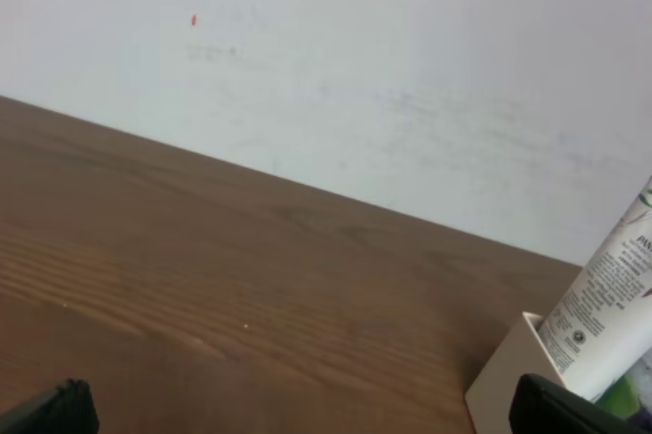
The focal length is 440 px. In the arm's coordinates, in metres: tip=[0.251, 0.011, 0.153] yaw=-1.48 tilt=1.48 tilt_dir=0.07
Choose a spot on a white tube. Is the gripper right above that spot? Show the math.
White tube: at (651, 271)
Where the gripper would land: below the picture
Error right in the picture ≈ 0.206 m
Error up in the picture ≈ 0.134 m
Picture right, in the arm's axes = (cos(yaw), sin(yaw)) = (cos(-1.48), sin(-1.48)) = (0.091, -0.996)
Picture up, in the arm's axes = (-sin(yaw), cos(yaw)) = (0.996, 0.091)
Move = error right × picture right + error up × picture up = 0.206 × (0.091, -0.996) + 0.134 × (0.996, 0.091) = (0.152, -0.193) m
Goal = tip + move = (0.251, 0.011) + (0.152, -0.193) = (0.403, -0.182) m
Length of the move = √(0.152² + (-0.193)²) = 0.246 m
Lined up (within 0.02 m)? 0.246 ≥ 0.02, so no
